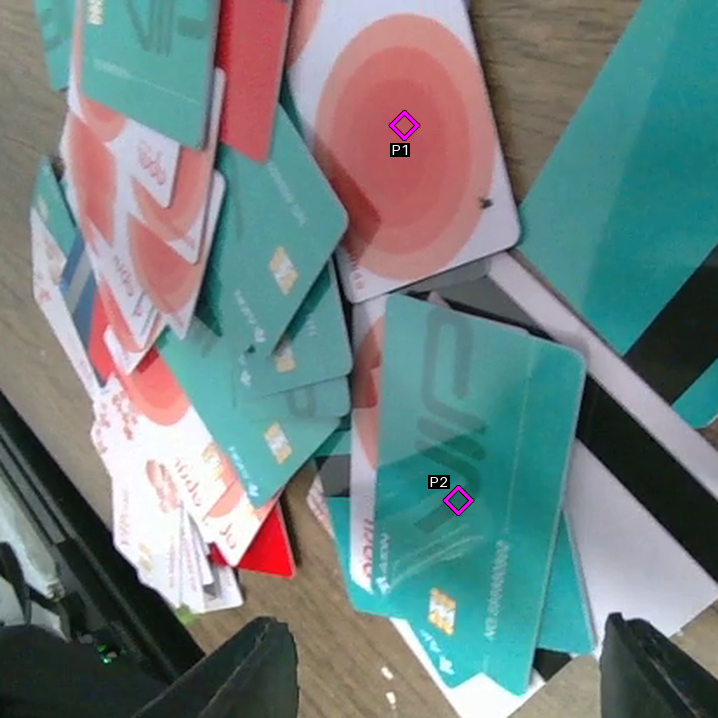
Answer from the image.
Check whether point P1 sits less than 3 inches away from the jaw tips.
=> nope
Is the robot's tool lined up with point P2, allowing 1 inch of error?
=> yep
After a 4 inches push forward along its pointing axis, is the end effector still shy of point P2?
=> nope
